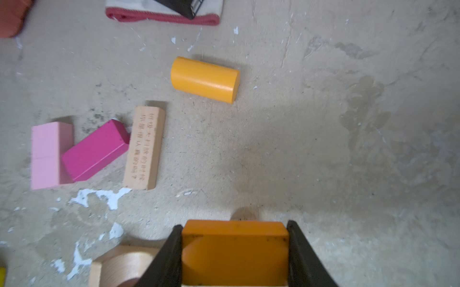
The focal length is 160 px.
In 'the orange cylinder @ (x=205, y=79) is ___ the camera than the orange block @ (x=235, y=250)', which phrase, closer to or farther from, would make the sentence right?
Farther from

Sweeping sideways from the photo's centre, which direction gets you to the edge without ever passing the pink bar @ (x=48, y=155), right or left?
Right

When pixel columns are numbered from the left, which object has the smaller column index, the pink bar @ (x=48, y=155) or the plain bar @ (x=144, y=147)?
The pink bar

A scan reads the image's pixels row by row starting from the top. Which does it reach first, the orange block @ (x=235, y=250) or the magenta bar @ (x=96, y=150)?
The magenta bar

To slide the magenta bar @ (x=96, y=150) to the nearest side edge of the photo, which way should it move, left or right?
Left

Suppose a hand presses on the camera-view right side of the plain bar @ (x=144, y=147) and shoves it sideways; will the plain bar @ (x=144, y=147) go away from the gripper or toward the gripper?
Away from the gripper

